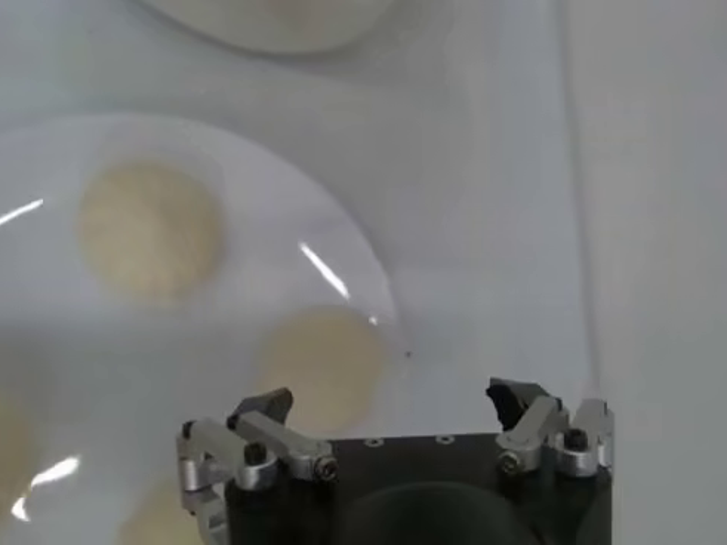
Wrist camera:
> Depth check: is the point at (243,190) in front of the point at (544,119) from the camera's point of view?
Yes
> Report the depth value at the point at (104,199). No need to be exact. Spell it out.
Twenty-nine centimetres
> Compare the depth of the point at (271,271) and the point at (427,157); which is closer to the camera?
The point at (271,271)
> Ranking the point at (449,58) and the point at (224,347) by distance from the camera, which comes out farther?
The point at (449,58)
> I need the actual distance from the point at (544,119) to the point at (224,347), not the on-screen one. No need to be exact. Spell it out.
Forty centimetres
